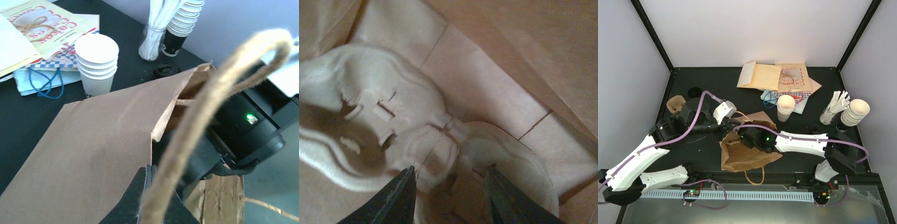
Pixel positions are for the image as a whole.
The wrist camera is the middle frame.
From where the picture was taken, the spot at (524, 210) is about 5.7 cm away.
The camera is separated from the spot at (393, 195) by 6.8 cm.
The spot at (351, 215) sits 5.5 cm from the camera.
